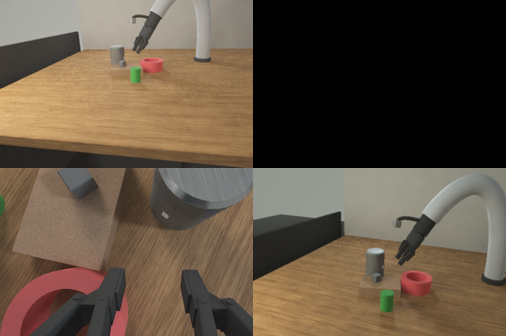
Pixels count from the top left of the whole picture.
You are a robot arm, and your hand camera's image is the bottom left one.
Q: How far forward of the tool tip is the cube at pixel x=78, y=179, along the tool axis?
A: 5.9 centimetres
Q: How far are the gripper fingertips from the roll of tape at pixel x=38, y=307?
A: 13.1 centimetres
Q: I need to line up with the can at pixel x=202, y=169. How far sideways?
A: right by 3.2 centimetres
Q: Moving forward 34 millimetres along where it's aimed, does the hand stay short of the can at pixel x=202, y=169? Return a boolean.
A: false
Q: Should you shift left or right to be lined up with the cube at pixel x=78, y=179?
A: left
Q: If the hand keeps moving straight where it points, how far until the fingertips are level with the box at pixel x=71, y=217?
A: 6.3 centimetres
